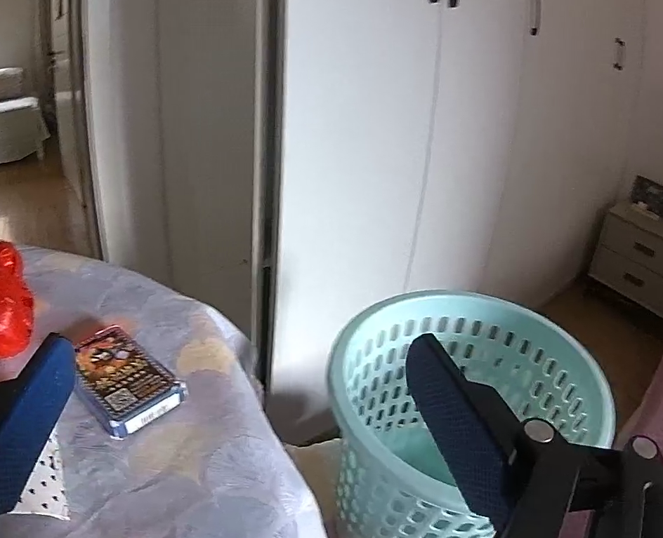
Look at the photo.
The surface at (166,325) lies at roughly 365 millimetres from the camera.
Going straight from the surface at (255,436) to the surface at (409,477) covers 113 millimetres.
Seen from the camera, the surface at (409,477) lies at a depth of 227 millimetres.
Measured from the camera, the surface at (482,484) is 80 millimetres away.
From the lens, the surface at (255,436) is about 283 millimetres away.
